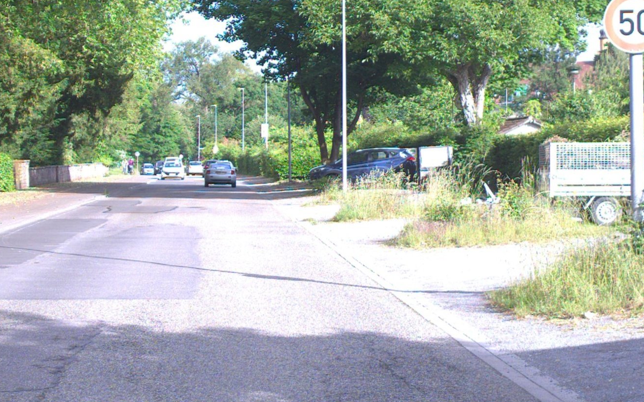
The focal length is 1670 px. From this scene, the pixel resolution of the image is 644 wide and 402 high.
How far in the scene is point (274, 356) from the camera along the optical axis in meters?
11.4

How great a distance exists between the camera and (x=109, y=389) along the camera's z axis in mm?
9616

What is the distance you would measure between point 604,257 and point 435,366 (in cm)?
470

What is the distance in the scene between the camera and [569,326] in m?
13.3

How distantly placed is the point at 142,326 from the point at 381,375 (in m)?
3.35

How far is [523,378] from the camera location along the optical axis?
10559mm

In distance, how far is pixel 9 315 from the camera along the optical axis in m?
14.0

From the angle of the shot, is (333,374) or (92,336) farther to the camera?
(92,336)

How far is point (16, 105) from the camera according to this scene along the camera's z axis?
7158cm

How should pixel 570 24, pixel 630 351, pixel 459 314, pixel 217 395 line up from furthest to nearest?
1. pixel 570 24
2. pixel 459 314
3. pixel 630 351
4. pixel 217 395

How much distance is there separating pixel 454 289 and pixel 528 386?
732 cm

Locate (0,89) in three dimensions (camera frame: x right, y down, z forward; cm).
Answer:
(-1373, -474, 7104)

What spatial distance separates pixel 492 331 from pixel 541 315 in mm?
907

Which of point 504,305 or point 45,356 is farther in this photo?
point 504,305

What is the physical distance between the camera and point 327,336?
41.7ft

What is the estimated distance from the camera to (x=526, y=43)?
5523 centimetres

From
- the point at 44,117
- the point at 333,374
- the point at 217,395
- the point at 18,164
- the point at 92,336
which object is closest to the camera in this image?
the point at 217,395

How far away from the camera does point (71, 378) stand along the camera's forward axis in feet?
33.2

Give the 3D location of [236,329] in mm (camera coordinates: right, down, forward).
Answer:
(-671, 1004, 13132)

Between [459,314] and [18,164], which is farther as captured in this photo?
[18,164]

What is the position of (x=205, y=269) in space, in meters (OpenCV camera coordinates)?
(-1.39, 0.81, 19.97)

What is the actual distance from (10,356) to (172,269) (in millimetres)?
8926

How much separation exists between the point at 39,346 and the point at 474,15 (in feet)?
142
